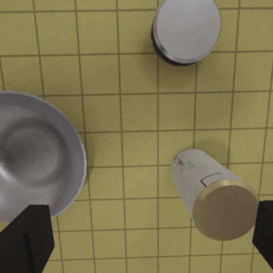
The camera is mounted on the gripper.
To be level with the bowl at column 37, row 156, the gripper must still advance 20 cm.
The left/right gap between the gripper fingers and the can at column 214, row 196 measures 7 cm to the right.
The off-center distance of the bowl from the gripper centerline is 15 cm to the left.
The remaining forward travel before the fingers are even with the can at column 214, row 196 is 8 cm.
